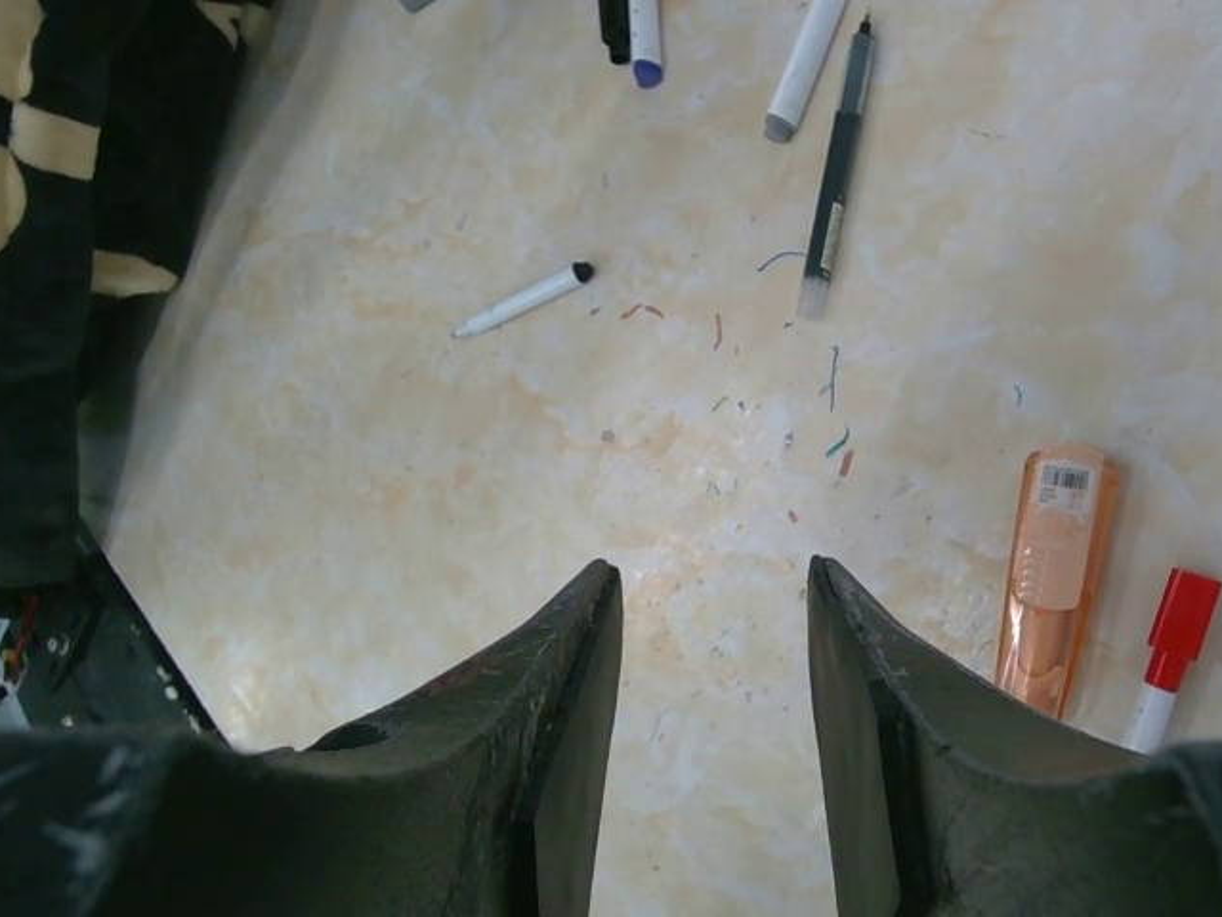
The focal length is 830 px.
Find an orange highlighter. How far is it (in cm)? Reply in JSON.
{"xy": [1072, 476], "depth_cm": 24.6}
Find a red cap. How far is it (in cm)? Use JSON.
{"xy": [1190, 600], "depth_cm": 22.8}
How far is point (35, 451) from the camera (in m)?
0.500
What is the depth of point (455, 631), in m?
0.378
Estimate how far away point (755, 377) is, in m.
0.320
